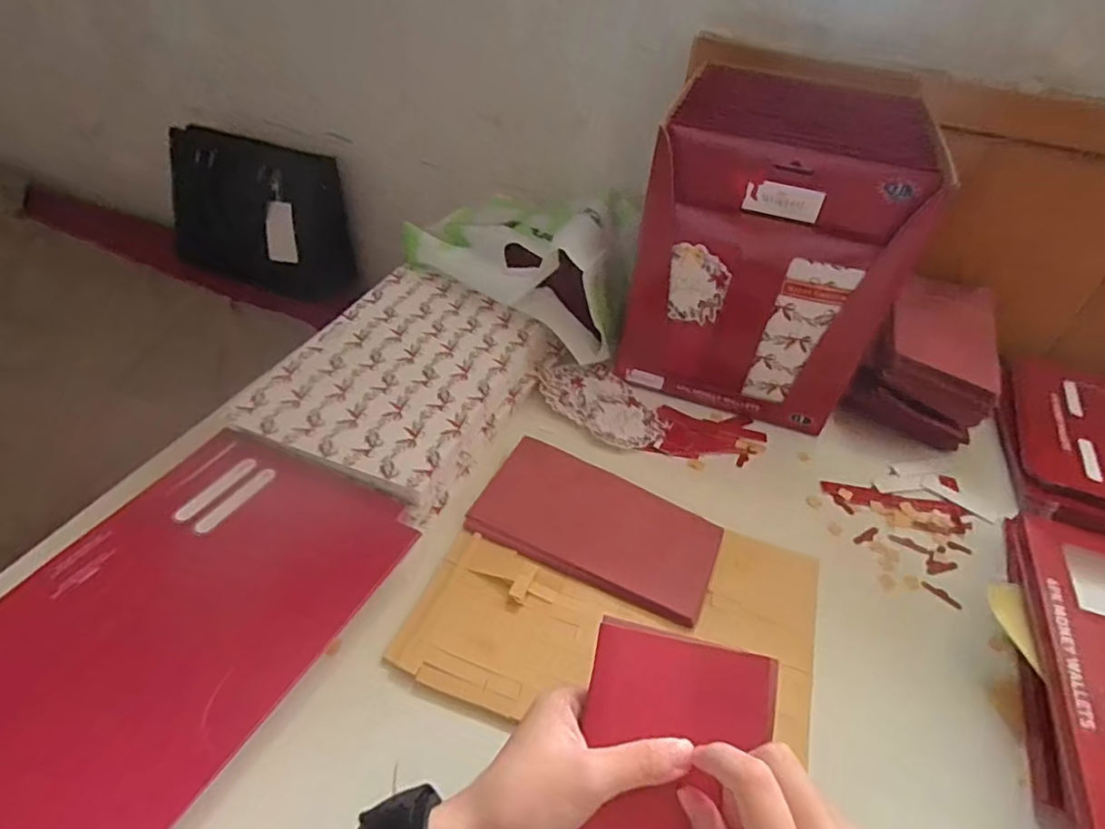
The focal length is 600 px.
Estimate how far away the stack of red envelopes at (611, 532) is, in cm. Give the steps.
Edges: (491, 479), (710, 579)
True size ≈ 18.3 cm
Size in the image = √((710 - 491)² + (579 - 479)²) = 241 px
Depth = focal length · true size / size in the image = 600 · 18.3 / 241 = 45.6 cm
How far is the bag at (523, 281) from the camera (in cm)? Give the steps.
Edges: (404, 248), (637, 248)
True size ≈ 24.1 cm
Size in the image = 637 - 404 = 233 px
Depth = focal length · true size / size in the image = 600 · 24.1 / 233 = 62.1 cm
